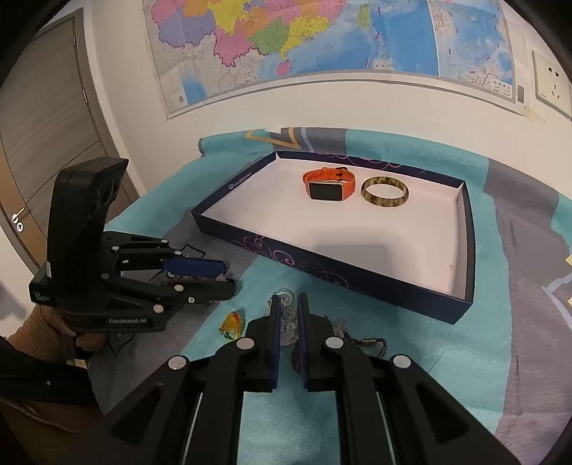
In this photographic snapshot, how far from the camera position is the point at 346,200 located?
0.839 feet

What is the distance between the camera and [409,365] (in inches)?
2.33

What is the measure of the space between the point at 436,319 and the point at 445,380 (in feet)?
0.16

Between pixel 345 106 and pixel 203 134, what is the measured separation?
445 mm

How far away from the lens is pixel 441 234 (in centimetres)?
18.8

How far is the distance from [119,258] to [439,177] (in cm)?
36.0

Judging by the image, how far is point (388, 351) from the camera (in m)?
0.13

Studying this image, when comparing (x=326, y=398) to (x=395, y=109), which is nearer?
(x=326, y=398)

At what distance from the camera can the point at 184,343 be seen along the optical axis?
16.0 centimetres

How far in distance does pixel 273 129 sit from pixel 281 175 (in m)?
0.17

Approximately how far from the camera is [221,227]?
8.91 inches

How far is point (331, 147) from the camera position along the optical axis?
0.37 meters

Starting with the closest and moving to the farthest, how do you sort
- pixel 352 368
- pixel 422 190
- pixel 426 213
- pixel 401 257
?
1. pixel 352 368
2. pixel 401 257
3. pixel 426 213
4. pixel 422 190

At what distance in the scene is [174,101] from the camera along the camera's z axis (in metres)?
0.52

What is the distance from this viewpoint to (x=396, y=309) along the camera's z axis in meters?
0.15

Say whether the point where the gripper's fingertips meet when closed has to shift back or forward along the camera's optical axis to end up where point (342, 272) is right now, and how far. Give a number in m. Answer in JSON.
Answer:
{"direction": "forward", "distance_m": 0.031}

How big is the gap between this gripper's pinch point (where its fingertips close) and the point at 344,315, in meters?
0.05

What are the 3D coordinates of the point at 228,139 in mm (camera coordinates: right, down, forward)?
(-147, -272, 493)

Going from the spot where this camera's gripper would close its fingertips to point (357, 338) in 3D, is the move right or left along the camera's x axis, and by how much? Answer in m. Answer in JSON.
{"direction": "right", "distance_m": 0.049}

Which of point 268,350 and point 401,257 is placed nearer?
point 268,350

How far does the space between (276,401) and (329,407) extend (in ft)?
0.11

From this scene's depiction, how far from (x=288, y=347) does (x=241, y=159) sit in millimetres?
425

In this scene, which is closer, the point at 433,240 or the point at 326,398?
the point at 326,398

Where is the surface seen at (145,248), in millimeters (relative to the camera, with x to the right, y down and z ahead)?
(-139, 1, 183)

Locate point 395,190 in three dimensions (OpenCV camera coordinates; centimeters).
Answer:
(14.2, -7.4, 25.5)

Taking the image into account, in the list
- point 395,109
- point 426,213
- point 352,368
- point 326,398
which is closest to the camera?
point 352,368

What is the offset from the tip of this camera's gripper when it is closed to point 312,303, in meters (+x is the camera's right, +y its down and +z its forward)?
(0.019, 0.008, 0.040)
